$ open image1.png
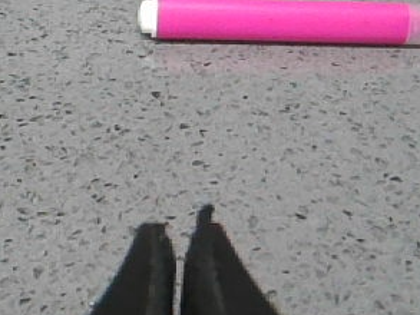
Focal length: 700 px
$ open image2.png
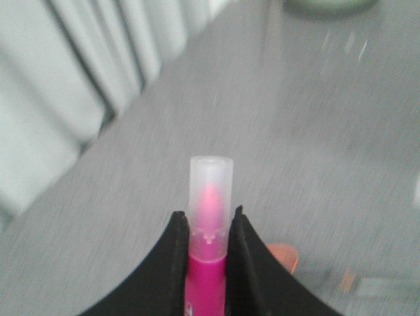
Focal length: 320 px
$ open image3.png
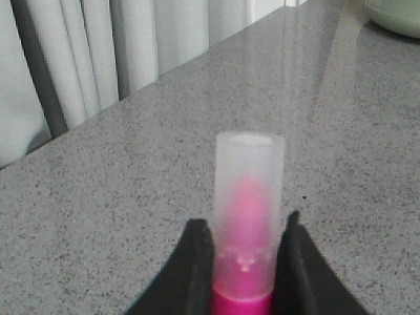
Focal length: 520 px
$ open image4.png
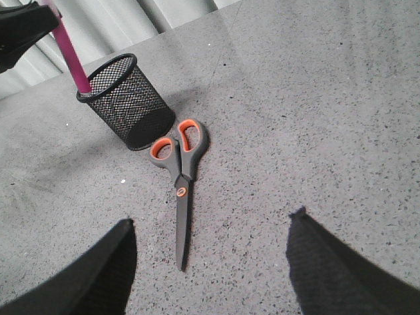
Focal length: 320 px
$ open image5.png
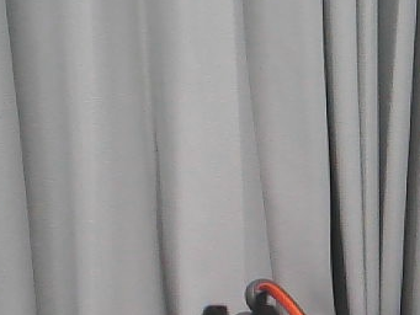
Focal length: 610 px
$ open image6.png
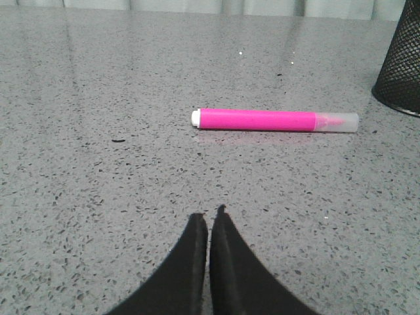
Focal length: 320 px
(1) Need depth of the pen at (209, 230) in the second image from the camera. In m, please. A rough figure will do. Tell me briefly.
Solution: Roughly 0.11 m from the viewpoint.
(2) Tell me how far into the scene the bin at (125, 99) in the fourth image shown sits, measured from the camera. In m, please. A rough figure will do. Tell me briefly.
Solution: Around 0.40 m.
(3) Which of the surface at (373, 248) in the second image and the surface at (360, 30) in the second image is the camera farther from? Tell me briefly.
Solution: Probably the surface at (360, 30) in the second image.
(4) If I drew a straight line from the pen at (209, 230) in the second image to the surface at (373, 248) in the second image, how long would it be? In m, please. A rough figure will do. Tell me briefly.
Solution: Approximately 0.33 m.
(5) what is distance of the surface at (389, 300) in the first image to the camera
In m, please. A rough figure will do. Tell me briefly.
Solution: Roughly 0.17 m from the viewpoint.
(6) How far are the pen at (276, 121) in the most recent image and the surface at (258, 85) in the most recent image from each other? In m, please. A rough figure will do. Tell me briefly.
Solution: Around 0.09 m.
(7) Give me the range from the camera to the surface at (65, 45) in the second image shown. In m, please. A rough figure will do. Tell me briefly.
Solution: About 0.48 m from the camera.
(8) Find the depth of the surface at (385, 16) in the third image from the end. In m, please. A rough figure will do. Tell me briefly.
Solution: Maybe 0.37 m.
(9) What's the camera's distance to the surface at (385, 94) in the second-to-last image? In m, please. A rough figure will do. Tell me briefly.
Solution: That's 0.76 m.
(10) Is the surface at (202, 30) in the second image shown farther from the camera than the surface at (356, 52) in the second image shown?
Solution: yes
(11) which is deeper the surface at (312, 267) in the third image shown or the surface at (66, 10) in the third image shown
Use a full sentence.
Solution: The surface at (66, 10) in the third image shown sits farther back.
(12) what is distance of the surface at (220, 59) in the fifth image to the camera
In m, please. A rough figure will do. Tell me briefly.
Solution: That's 0.66 m.
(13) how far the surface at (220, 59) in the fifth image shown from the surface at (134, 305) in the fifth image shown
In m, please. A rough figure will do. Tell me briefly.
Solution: 0.29 m
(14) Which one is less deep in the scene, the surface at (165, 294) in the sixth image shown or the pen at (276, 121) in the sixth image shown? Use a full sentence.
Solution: The closer one is the surface at (165, 294) in the sixth image shown.
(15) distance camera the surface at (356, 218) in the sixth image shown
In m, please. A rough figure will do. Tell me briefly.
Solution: About 0.19 m.
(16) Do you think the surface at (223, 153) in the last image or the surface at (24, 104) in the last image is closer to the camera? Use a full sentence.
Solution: Pretty sure it's the surface at (223, 153) in the last image.
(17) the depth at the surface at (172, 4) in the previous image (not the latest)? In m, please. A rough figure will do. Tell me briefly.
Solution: Roughly 0.65 m.
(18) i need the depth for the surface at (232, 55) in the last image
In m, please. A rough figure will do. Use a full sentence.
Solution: The surface at (232, 55) in the last image sits about 0.40 m away.
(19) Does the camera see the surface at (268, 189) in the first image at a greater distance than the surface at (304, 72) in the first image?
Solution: no
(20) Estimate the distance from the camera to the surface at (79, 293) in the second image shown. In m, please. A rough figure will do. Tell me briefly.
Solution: About 0.39 m from the camera.
